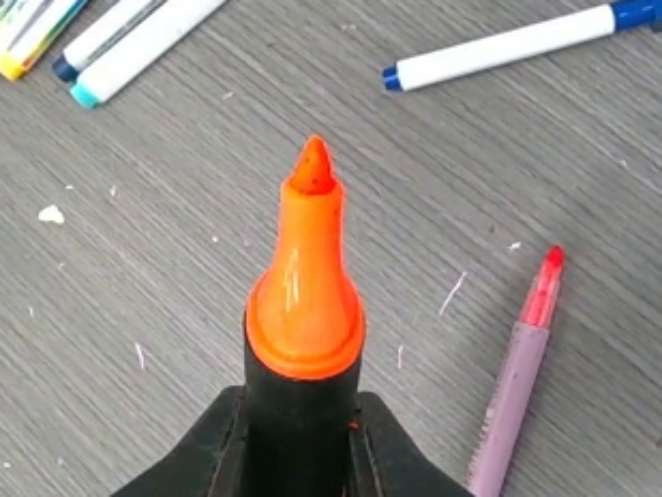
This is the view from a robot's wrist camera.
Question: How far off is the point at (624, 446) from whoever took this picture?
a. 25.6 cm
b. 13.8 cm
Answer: a

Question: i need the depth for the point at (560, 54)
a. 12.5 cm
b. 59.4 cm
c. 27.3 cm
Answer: c

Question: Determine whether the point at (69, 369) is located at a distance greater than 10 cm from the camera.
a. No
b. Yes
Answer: b

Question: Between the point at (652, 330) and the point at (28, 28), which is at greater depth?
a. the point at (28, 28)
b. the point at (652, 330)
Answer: a

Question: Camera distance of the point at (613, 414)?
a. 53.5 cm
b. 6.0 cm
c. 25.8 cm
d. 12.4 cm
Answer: c

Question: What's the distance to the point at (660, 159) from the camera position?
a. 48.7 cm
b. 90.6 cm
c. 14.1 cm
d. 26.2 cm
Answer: d

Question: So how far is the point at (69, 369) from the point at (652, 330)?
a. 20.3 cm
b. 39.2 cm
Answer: a

